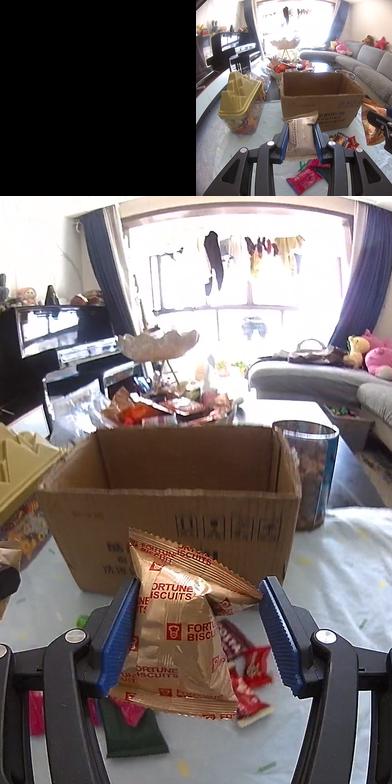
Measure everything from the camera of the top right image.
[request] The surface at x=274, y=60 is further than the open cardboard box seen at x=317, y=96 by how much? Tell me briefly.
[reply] Just about 33.3 centimetres.
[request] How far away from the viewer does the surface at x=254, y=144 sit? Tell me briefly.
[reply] About 24.8 centimetres.
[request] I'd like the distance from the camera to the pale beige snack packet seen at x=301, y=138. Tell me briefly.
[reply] 9.6 centimetres.
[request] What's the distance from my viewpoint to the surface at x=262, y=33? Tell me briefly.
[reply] About 310.7 centimetres.
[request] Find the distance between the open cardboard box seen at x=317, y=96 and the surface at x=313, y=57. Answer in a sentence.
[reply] It comes to 176.3 centimetres.
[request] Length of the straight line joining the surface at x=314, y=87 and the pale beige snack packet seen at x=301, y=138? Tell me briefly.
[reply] 26.9 centimetres or so.
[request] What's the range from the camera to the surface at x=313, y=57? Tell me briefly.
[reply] Maybe 172.3 centimetres.
